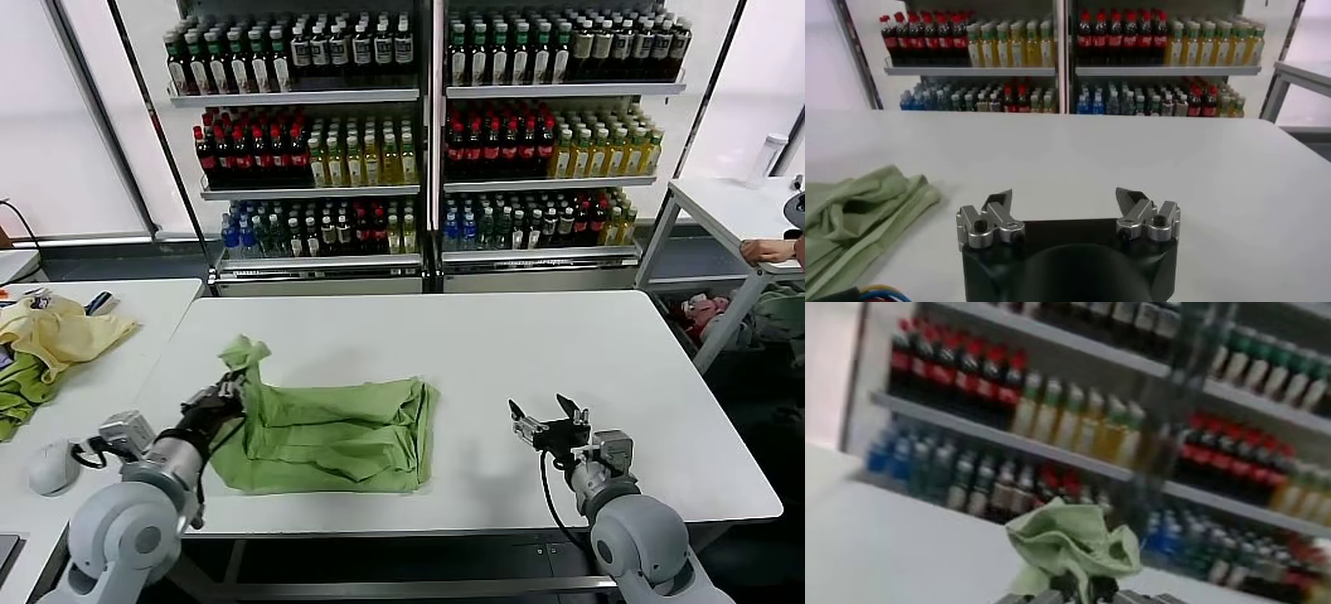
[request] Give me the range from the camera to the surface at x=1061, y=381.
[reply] 4.9ft
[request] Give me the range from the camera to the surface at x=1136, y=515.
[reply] 4.6ft
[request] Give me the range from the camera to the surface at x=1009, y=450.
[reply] 5.5ft
